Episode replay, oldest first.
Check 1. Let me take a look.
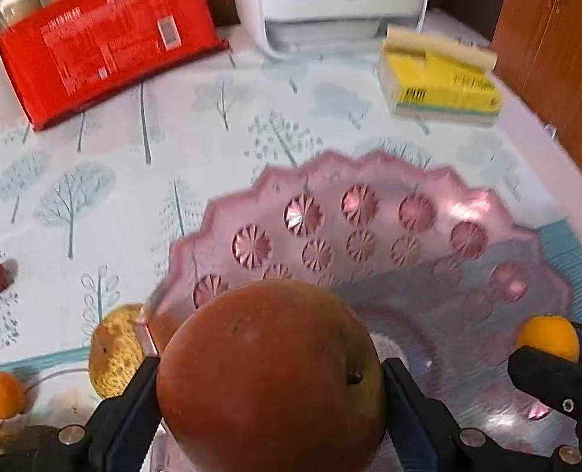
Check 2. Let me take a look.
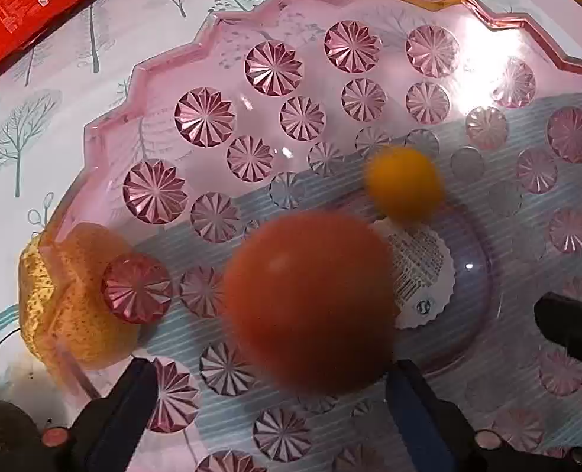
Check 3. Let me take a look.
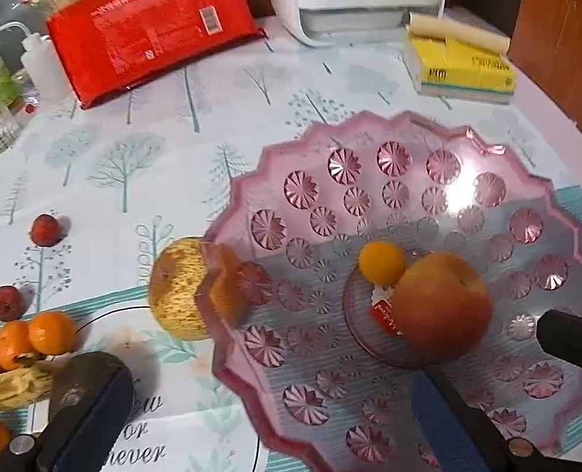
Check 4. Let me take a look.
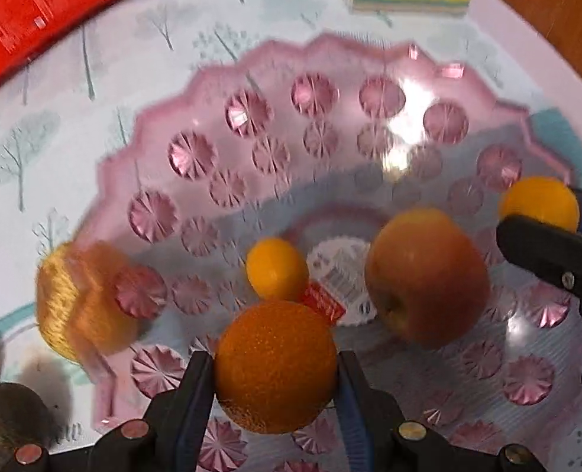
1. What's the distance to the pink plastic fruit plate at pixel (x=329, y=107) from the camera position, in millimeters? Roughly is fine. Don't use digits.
two hundred twenty-one millimetres
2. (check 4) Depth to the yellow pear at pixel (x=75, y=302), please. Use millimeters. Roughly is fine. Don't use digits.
one hundred forty-five millimetres
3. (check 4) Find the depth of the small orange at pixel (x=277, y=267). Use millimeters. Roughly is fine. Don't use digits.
one hundred eighty-four millimetres
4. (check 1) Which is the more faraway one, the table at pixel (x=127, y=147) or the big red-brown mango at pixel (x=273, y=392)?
the table
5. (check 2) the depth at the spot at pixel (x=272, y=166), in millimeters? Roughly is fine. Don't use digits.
one hundred seventy-seven millimetres
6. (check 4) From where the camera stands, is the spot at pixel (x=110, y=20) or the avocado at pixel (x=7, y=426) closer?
the avocado at pixel (x=7, y=426)
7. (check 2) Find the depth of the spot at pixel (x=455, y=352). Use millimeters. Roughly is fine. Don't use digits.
one hundred forty-six millimetres
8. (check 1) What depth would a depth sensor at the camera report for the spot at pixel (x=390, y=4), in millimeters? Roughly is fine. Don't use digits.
three hundred ninety-nine millimetres
